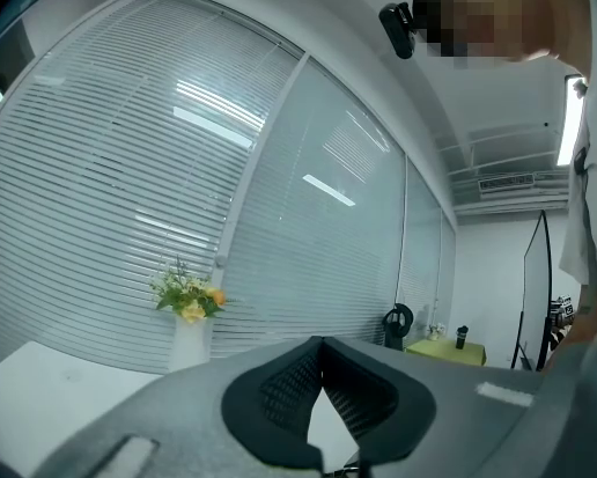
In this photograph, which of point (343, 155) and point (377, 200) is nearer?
point (343, 155)

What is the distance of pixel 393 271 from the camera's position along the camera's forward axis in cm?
105.5

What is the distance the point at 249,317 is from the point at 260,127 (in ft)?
2.320

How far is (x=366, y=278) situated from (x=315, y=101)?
0.998 m

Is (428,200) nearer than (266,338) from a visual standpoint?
No

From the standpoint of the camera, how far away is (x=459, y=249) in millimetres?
2330

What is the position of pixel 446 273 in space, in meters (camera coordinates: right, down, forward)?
(1.985, 0.439, 1.853)

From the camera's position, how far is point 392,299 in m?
1.026

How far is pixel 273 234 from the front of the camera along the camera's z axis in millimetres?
632

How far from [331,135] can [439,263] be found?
188.3cm

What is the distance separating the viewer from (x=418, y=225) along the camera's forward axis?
1342 millimetres

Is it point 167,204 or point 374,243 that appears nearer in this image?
point 167,204

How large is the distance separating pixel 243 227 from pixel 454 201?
11.655 ft

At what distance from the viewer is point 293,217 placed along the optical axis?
681 mm

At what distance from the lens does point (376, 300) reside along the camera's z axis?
92.8cm

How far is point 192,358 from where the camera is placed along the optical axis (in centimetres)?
33.1

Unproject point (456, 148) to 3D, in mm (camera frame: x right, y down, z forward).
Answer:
(2362, -1466, 1928)

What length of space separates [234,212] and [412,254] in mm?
1324

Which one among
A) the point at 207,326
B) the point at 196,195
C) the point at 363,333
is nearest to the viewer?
the point at 207,326

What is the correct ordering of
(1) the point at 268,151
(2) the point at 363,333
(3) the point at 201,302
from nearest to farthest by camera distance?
(3) the point at 201,302 < (1) the point at 268,151 < (2) the point at 363,333

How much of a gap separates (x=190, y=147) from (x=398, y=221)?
4.118 ft

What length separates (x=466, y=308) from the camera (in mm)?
1916

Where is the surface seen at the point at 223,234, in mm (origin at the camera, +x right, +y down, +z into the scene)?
(-231, -16, 527)
